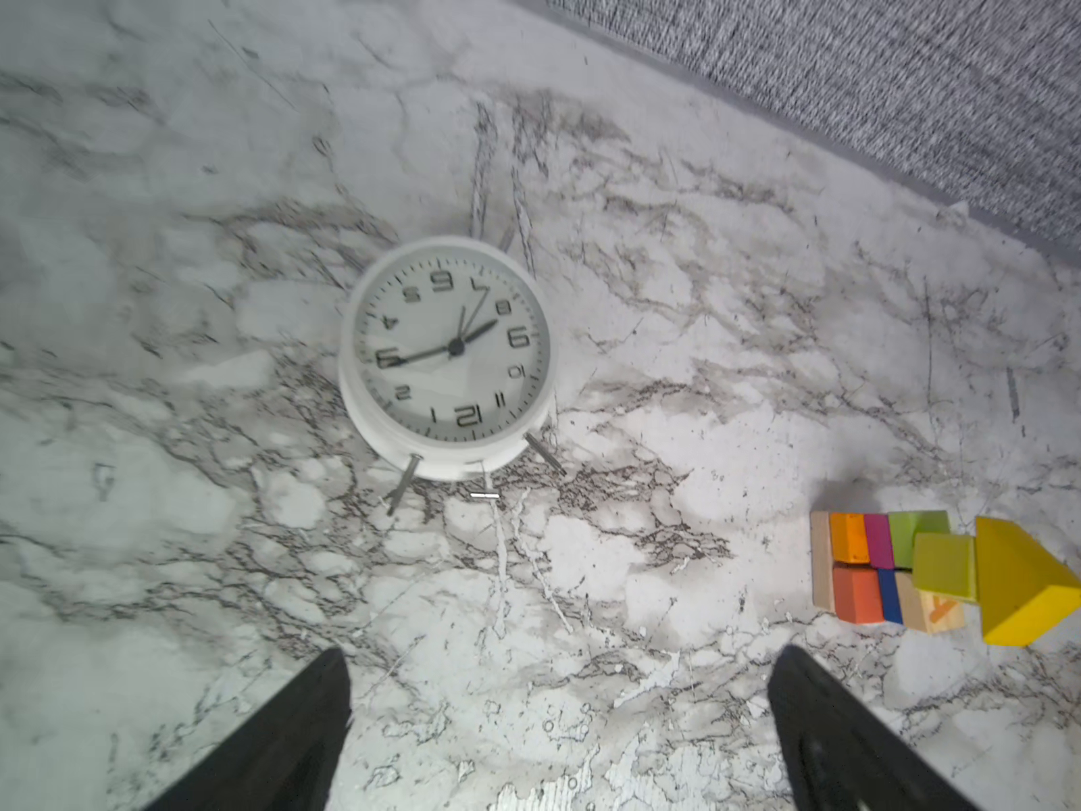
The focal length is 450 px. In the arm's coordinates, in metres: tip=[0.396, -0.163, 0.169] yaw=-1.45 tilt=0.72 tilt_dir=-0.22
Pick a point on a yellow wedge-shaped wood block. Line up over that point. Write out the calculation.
Yellow wedge-shaped wood block: at (1032, 593)
Spot straight below the gripper: (468, 578)
Gap right in the picture ≈ 0.242 m
Gap up in the picture ≈ -0.002 m
Picture right, in the arm's axes = (cos(yaw), sin(yaw)) = (cos(-1.45), sin(-1.45)) = (0.121, -0.993)
Picture up, in the arm's axes = (-sin(yaw), cos(yaw)) = (0.993, 0.121)
Move = gap right · picture right + gap up · picture up = 0.242 · (0.121, -0.993) + (-0.002) · (0.993, 0.121) = (0.027, -0.241) m
New position = tip + move = (0.396, -0.163) + (0.027, -0.241) = (0.423, -0.404) m
Distance to move = √(0.027² + (-0.241)²) = 0.243 m
Lined up already (within 0.02 m)? 0.243 ≥ 0.02, so no
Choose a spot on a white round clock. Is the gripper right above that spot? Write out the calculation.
White round clock: at (446, 339)
Spot straight below the gripper: (468, 578)
Gap right in the picture ≈ -0.019 m
Gap up in the picture ≈ 0.110 m
Picture right, in the arm's axes = (cos(yaw), sin(yaw)) = (cos(-1.45), sin(-1.45)) = (0.121, -0.993)
Picture up, in the arm's axes = (-sin(yaw), cos(yaw)) = (0.993, 0.121)
Move = gap right · picture right + gap up · picture up = -0.019 · (0.121, -0.993) + 0.110 · (0.993, 0.121) = (0.107, 0.032) m
New position = tip + move = (0.396, -0.163) + (0.107, 0.032) = (0.503, -0.131) m
Distance to move = √(0.107² + 0.032²) = 0.112 m
Lined up (within 0.02 m)? 0.112 ≥ 0.02, so no
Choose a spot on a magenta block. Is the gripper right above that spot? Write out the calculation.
Magenta block: at (873, 522)
Spot straight below the gripper: (468, 578)
Gap right in the picture ≈ 0.245 m
Gap up in the picture ≈ 0.027 m
Picture right, in the arm's axes = (cos(yaw), sin(yaw)) = (cos(-1.45), sin(-1.45)) = (0.121, -0.993)
Picture up, in the arm's axes = (-sin(yaw), cos(yaw)) = (0.993, 0.121)
Move = gap right · picture right + gap up · picture up = 0.245 · (0.121, -0.993) + 0.027 · (0.993, 0.121) = (0.056, -0.240) m
New position = tip + move = (0.396, -0.163) + (0.056, -0.240) = (0.452, -0.403) m
Distance to move = √(0.056² + (-0.240)²) = 0.246 m
Lined up (within 0.02 m)? 0.246 ≥ 0.02, so no
